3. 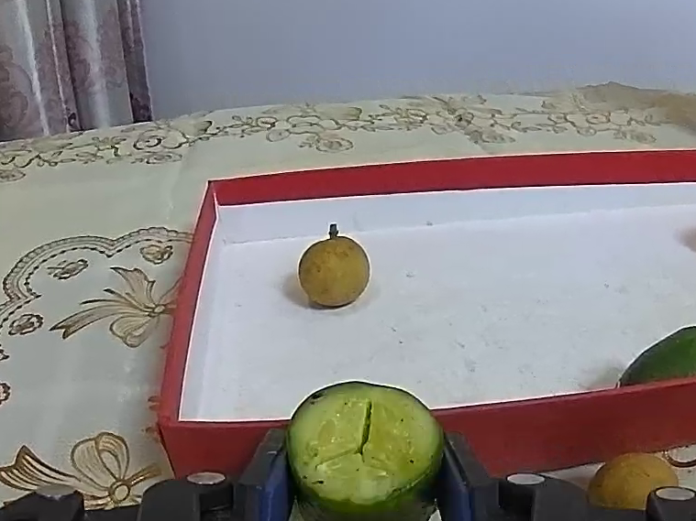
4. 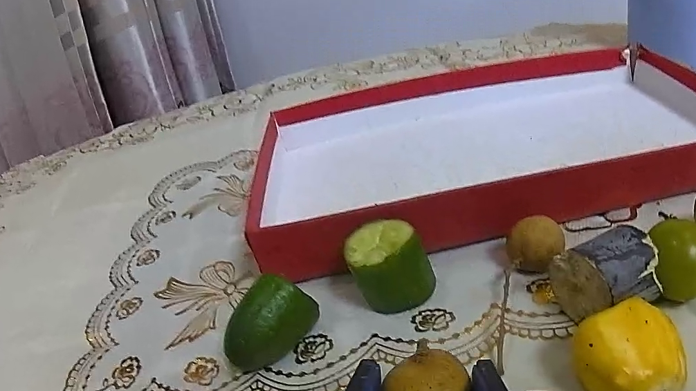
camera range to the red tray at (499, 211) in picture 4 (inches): 10
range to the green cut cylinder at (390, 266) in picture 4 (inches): 8
